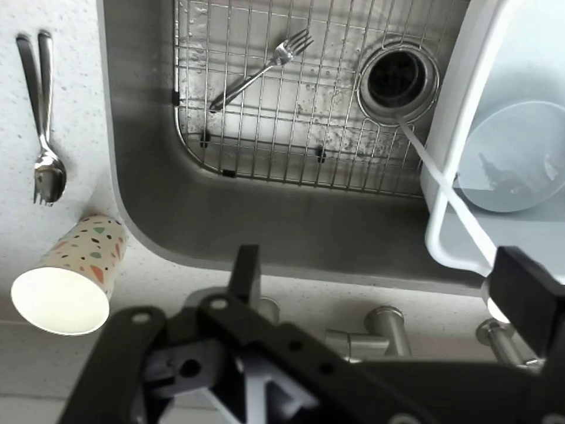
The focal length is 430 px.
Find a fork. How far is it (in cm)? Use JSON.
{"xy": [292, 47], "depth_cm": 60.1}
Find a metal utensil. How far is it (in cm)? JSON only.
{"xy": [48, 164], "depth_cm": 44.1}
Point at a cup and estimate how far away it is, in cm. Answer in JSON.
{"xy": [62, 292], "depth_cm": 41.3}
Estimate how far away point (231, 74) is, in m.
0.636
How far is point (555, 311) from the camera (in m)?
0.124
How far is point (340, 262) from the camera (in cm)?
59.7
